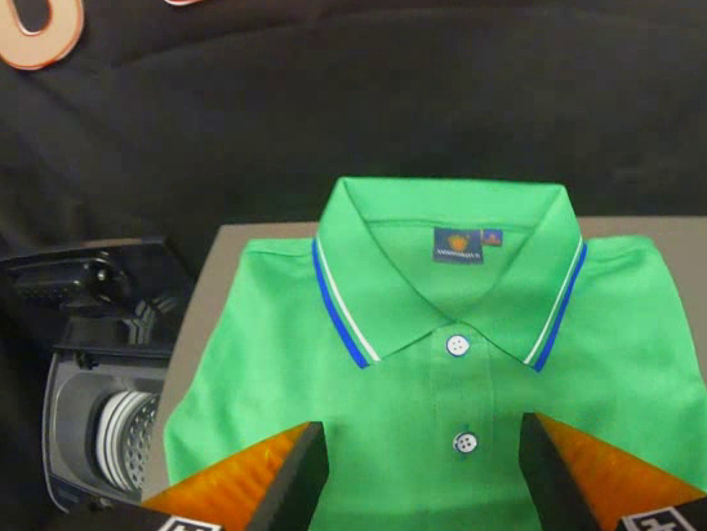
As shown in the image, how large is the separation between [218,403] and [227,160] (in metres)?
0.552

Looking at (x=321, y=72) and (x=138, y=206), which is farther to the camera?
(x=138, y=206)

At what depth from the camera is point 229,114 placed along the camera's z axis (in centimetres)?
56.9

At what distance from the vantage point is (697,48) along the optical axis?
0.357 metres

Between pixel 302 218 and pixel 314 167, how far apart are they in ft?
0.465

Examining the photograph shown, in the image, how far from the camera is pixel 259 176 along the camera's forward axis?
2.231 ft

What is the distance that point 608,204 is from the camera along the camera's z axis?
64.3cm

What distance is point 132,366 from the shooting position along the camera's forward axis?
1.700 ft

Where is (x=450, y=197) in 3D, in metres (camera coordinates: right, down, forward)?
(0.059, -0.049, 0.253)

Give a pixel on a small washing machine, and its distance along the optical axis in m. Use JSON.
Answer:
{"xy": [101, 414], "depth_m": 0.505}

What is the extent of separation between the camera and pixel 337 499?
0.150 metres

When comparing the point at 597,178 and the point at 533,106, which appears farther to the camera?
the point at 597,178

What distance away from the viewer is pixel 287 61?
1.596 feet

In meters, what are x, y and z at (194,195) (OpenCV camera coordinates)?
(-0.298, -0.144, 0.735)

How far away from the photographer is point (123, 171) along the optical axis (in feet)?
2.266

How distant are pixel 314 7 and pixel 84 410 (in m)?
0.687

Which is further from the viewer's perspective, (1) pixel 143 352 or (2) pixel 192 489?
(1) pixel 143 352

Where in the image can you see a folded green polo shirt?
(436,388)

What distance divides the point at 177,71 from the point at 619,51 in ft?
1.970
